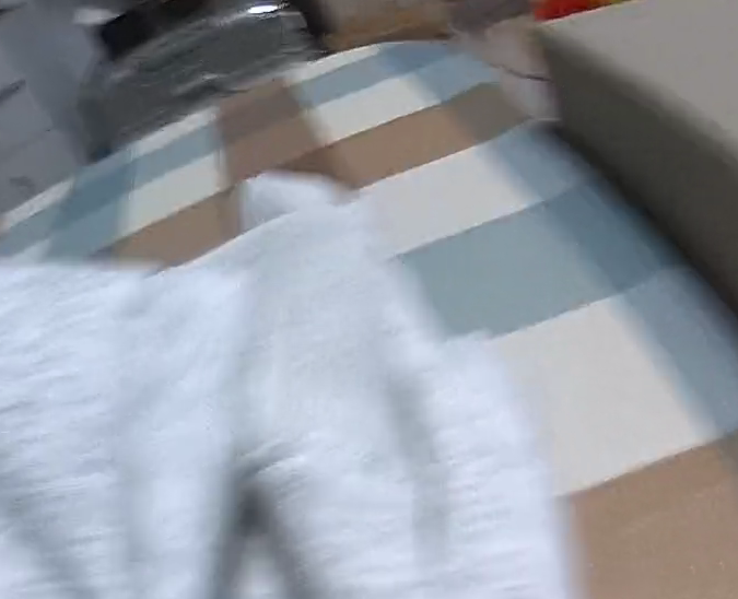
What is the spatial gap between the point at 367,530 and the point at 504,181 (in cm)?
20.0

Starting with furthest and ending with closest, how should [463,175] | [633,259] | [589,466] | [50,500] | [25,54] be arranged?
[25,54]
[463,175]
[633,259]
[589,466]
[50,500]

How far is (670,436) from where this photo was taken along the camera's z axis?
17.0 cm

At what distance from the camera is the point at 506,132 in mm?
316

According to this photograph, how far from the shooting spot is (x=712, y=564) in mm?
140

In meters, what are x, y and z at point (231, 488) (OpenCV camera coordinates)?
(-0.023, 0.032, 0.111)

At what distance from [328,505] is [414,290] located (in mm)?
137

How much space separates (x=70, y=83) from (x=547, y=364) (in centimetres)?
175.2

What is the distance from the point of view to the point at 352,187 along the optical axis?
0.313 metres

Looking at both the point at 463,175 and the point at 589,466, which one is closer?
the point at 589,466

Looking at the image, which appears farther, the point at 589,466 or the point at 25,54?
the point at 25,54

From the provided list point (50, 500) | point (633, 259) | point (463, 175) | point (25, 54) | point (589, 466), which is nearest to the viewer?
point (50, 500)

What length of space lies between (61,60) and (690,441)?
72.06 inches

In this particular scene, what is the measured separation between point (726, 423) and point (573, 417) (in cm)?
4.6

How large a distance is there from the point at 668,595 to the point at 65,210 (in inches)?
16.09

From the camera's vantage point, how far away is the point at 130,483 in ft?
0.360

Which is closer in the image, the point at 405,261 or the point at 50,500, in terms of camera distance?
the point at 50,500

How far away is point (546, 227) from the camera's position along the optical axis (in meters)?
0.252

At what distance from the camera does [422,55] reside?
0.430 m

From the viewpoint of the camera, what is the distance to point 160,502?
10.8cm

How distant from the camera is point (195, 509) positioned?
108mm

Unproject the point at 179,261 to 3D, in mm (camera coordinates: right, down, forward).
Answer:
(-88, -19, 311)

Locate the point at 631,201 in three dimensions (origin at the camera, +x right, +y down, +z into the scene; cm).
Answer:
(10.4, -4.2, 25.2)
